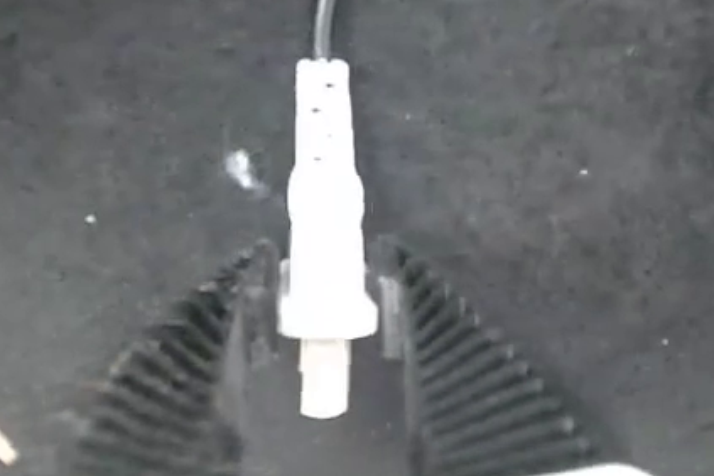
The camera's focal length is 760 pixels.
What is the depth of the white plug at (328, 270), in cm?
11.7
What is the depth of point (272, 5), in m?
0.112
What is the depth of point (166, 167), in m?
0.121
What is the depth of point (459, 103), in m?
0.119
